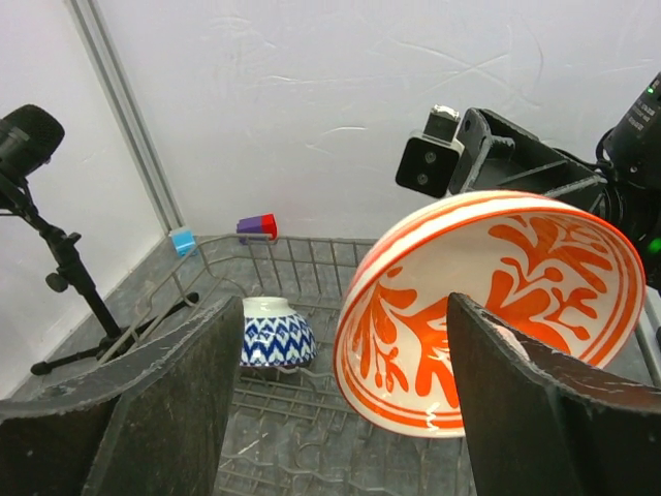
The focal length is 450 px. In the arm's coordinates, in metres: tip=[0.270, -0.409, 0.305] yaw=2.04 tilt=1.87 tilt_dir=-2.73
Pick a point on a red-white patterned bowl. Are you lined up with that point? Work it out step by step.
Red-white patterned bowl: pixel (505, 247)
Spot straight below the gripper: (350, 336)
Error right in the picture ~ 0.063 m
Error up in the picture ~ 0.034 m
Picture right, in the arm's axes = (cos(yaw), sin(yaw)) = (cos(2.04), sin(2.04)) = (-0.452, 0.892)
Picture up, in the arm's axes = (-sin(yaw), cos(yaw)) = (-0.892, -0.452)
Move = error right * picture right + error up * picture up = 0.063 * (-0.452, 0.892) + 0.034 * (-0.892, -0.452) = (-0.059, 0.041) m
Goal = tip + move = (0.270, -0.409) + (-0.059, 0.041) = (0.211, -0.368) m
Length of the move = sqrt((-0.059)**2 + 0.041**2) = 0.072 m
Lined up (within 0.02 m)? 0.072 >= 0.02, so no
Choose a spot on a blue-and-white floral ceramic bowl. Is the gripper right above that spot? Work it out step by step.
Blue-and-white floral ceramic bowl: pixel (280, 338)
Spot straight below the gripper: (350, 336)
Error right in the picture ~ -0.097 m
Error up in the picture ~ 0.204 m
Picture right, in the arm's axes = (cos(yaw), sin(yaw)) = (cos(2.04), sin(2.04)) = (-0.452, 0.892)
Picture up, in the arm's axes = (-sin(yaw), cos(yaw)) = (-0.892, -0.452)
Move = error right * picture right + error up * picture up = -0.097 * (-0.452, 0.892) + 0.204 * (-0.892, -0.452) = (-0.138, -0.179) m
Goal = tip + move = (0.270, -0.409) + (-0.138, -0.179) = (0.132, -0.588) m
Length of the move = sqrt((-0.138)**2 + (-0.179)**2) = 0.226 m
Lined up (within 0.02 m)? 0.226 >= 0.02, so no
